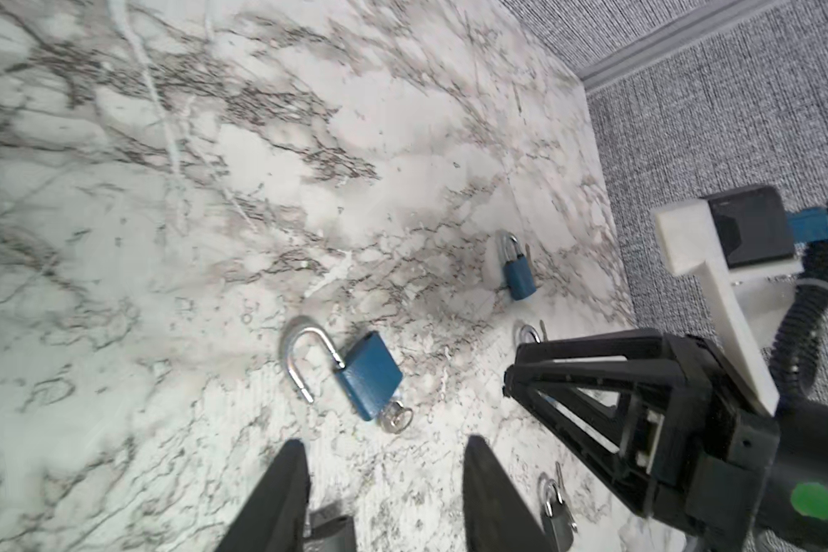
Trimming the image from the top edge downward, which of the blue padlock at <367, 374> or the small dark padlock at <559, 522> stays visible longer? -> the small dark padlock
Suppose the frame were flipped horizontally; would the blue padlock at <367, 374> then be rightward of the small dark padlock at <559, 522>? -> yes
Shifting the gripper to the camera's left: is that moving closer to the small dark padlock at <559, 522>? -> no
